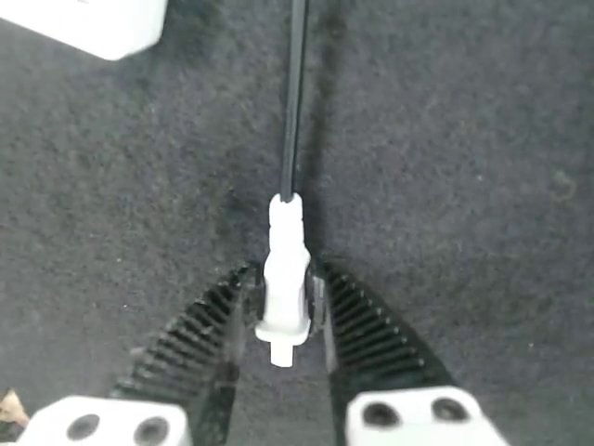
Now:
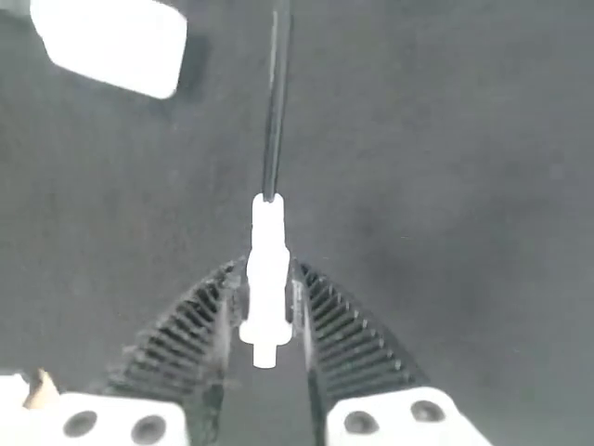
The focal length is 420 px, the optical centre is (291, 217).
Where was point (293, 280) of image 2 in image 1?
moved
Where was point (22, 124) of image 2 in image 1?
out of view
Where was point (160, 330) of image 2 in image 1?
on the gripper
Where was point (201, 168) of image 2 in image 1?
[212, 189]
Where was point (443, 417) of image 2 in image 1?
on the gripper
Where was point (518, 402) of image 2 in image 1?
out of view
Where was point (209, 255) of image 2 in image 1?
hidden
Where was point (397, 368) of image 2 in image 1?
on the gripper
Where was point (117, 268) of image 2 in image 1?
[78, 302]
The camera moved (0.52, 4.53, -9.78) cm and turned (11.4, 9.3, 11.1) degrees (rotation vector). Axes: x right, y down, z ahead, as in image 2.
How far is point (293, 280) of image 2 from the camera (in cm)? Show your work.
In image 1: it moved, so can't triangulate
Estimated depth ≈ 12.3 cm
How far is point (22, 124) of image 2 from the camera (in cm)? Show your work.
In image 1: out of view, so can't triangulate
Estimated depth ≈ 19.1 cm
